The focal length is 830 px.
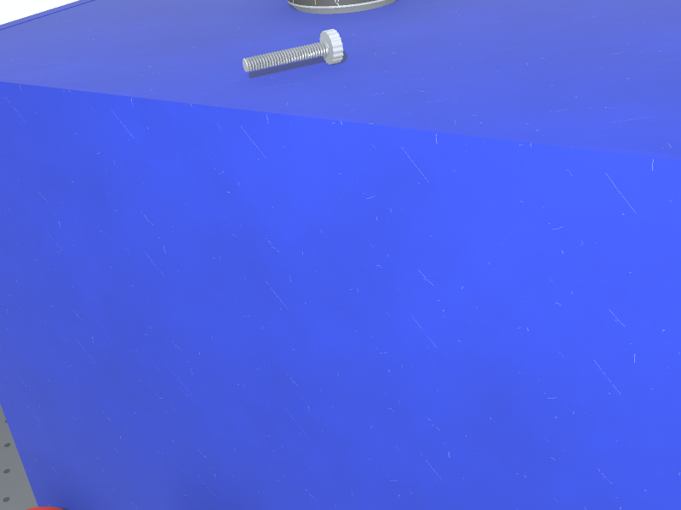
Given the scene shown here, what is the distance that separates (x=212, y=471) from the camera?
44.7 cm

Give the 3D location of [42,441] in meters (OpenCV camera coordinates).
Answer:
(-0.192, 0.120, 0.536)

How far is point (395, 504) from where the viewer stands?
379mm

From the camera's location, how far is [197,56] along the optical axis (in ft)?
1.29

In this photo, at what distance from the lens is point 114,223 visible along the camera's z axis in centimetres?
39.1

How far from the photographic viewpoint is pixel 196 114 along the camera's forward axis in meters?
0.33

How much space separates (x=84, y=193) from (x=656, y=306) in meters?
0.26

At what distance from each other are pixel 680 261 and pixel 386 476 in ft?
0.57

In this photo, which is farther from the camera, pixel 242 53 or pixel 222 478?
pixel 222 478

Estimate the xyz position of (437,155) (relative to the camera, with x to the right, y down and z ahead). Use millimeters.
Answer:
(33, -34, 281)

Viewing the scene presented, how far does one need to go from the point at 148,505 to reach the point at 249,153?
0.27 metres

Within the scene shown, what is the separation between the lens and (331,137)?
0.988 ft

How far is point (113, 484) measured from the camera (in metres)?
0.51

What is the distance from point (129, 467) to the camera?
0.49m

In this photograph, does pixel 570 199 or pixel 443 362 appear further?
pixel 443 362

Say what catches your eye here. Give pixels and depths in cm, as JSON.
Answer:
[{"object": "bolt", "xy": [323, 48], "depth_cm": 35.4}]

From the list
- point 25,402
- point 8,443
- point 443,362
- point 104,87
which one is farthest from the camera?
point 8,443

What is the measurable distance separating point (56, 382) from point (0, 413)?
27.5 centimetres
